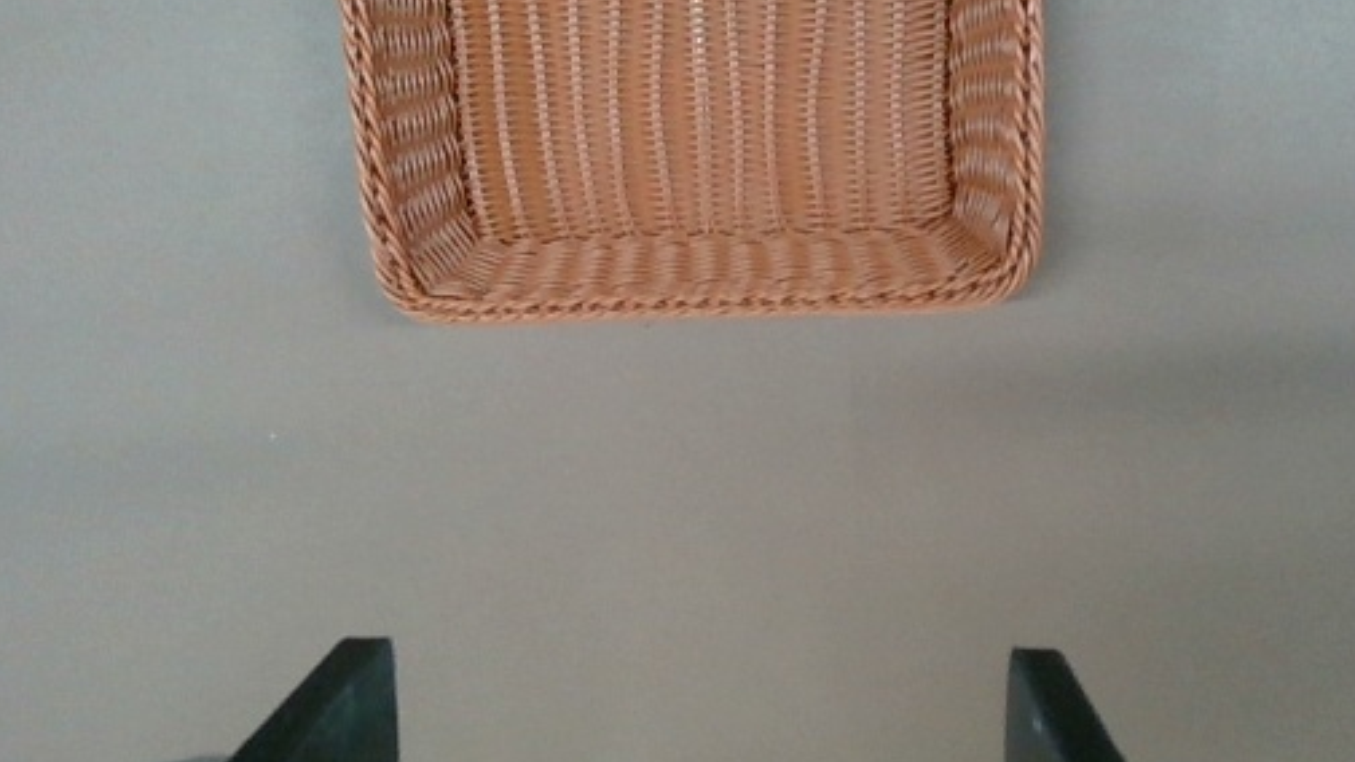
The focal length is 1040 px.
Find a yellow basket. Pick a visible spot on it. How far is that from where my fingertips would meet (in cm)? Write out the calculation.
Where the fingertips would meet: pixel (705, 705), depth ≈ 16.4 cm
Yellow basket: pixel (682, 60), depth ≈ 57.2 cm
Ahead = object depth − fingertip depth = 57.2 − 16.4 = 40.8 cm
Right of the fingertips ≈ -3.8 cm
Down from the fingertips ≈ -20.0 cm
Straight-line distance = √(ahead² + right² + down²) = √(40.8² + (-3.8)² + (-20.0)²) = 45.6 cm
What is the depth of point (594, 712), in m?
0.651
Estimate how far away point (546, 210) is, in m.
0.588
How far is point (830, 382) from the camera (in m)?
0.608
